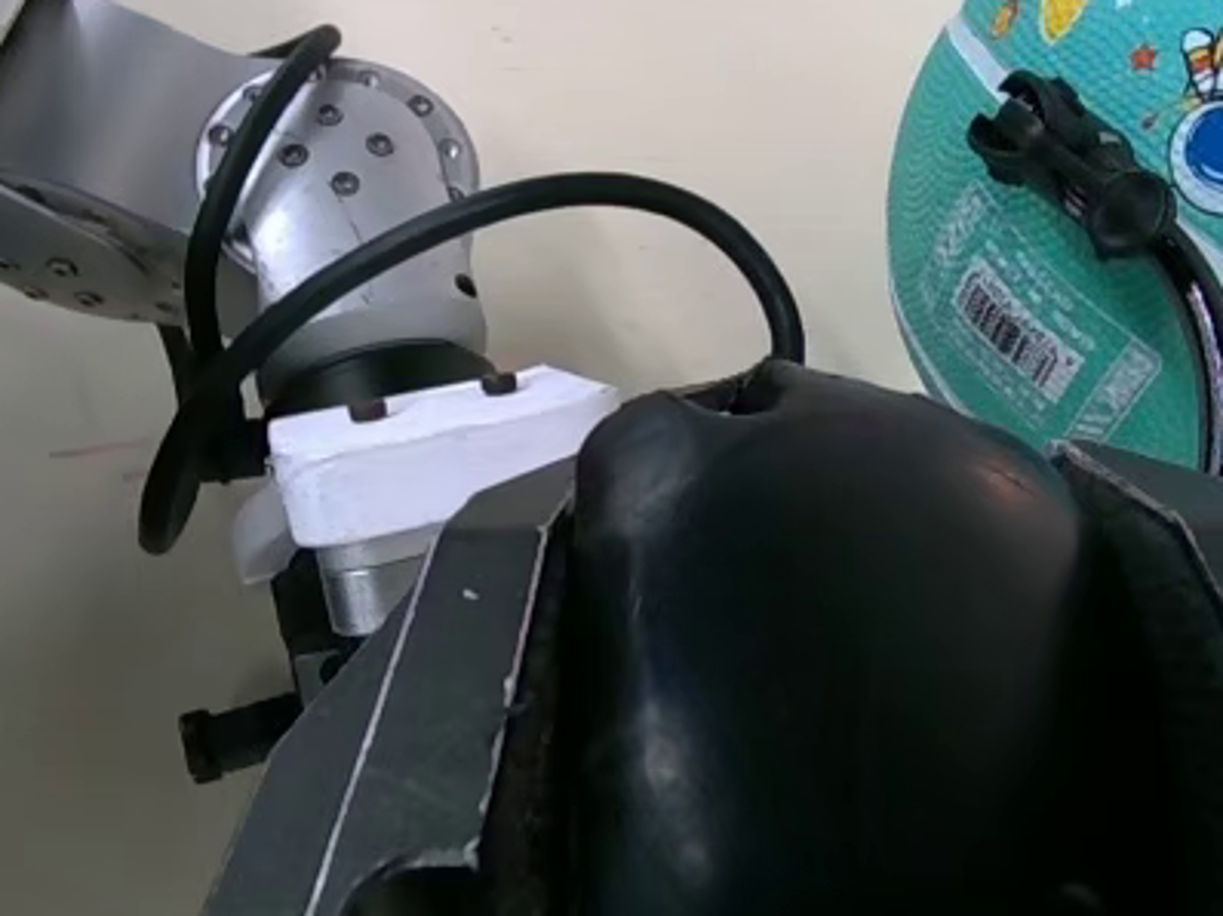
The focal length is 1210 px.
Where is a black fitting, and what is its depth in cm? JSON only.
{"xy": [1043, 146], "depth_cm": 19.0}
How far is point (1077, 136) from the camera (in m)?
0.189
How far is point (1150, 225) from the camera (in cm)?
17.9
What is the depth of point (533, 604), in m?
0.071
